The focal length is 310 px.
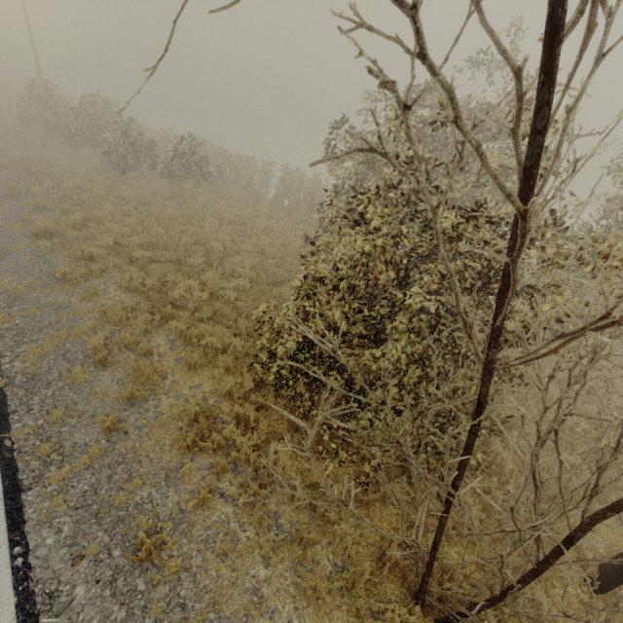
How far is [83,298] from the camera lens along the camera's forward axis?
8.85m

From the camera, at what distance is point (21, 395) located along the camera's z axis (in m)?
6.16

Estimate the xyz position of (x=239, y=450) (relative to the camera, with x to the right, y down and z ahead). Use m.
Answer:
(-1.37, 2.65, 5.95)

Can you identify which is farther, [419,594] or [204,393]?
[204,393]

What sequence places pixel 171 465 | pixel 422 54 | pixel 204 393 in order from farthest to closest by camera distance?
pixel 204 393 > pixel 171 465 > pixel 422 54

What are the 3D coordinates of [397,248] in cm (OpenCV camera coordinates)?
(101, -74, 365)

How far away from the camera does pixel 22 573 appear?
406 centimetres

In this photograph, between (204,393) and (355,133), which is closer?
(204,393)

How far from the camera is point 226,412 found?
21.7ft

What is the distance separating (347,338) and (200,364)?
4145mm

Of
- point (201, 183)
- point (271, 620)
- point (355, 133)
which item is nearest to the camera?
point (271, 620)

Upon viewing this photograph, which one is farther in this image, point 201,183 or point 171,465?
point 201,183

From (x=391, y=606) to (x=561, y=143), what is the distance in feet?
17.6

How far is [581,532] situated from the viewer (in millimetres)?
2605

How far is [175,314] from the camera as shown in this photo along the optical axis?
882cm

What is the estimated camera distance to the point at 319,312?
4504mm

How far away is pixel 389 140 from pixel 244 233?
25.4ft

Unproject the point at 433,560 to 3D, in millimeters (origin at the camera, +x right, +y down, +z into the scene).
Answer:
(1418, 2887, 3615)

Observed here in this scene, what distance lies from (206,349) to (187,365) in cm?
98

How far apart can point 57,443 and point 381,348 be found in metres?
5.91

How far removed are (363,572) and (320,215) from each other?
14.6 metres

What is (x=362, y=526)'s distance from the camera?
206 inches
